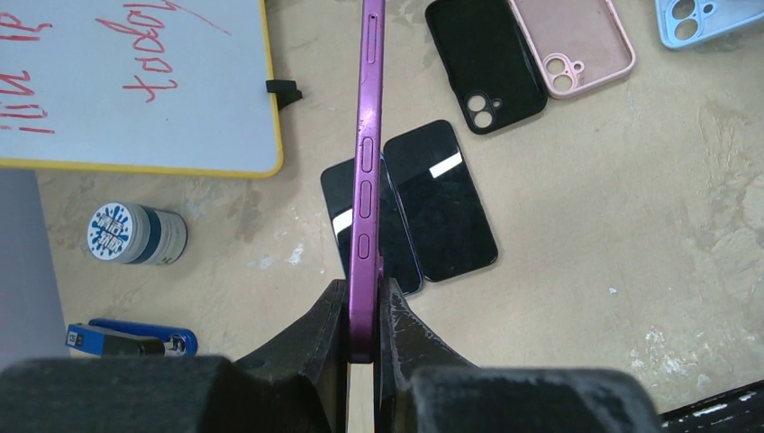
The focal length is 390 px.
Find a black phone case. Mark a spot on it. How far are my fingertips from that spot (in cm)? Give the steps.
Where the fingertips would meet: at (367, 285), depth ~ 14.8 cm
Black phone case: at (486, 56), depth ~ 37.1 cm
Ahead = object depth - fingertip depth = 37.1 - 14.8 = 22.3 cm
Right of the fingertips ~ 10.3 cm
Down from the fingertips ~ -18.2 cm
Total distance = sqrt(ahead**2 + right**2 + down**2) = sqrt(22.3**2 + 10.3**2 + (-18.2)**2) = 30.6 cm
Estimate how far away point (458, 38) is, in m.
0.381
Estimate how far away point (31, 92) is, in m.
0.284
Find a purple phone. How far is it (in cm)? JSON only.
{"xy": [364, 253], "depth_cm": 11.2}
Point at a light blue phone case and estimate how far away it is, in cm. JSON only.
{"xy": [693, 20], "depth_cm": 32.0}
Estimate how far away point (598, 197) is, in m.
0.331
